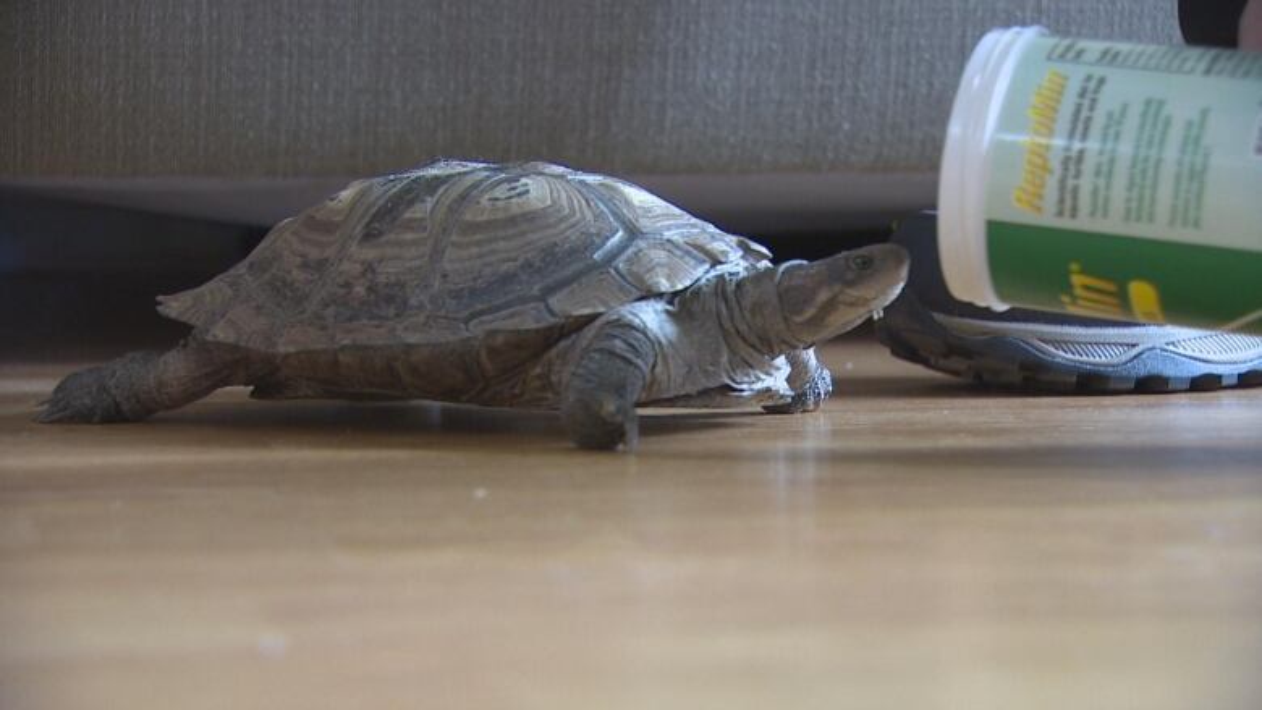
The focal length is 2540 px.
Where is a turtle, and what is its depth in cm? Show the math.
Position in the image: (505, 309)
Endpoints: (52, 393), (900, 283)
Size in pixels = √((900 − 52)² + (393 − 283)²) = 855 px
True size ≈ 28.9 cm
Distance = focal length × true size / size in pixels = 2540 × 28.9 / 855 = 85.9 cm
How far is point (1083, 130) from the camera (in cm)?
71.7
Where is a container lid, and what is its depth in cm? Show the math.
Position in the image: (974, 165)
Endpoints: (958, 298), (994, 29)
Size in pixels = √((994 − 958)² + (298 − 29)²) = 271 px
True size ≈ 7.8 cm
Distance = focal length × true size / size in pixels = 2540 × 7.8 / 271 = 73.1 cm
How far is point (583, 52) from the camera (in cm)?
109.1
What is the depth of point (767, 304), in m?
0.854
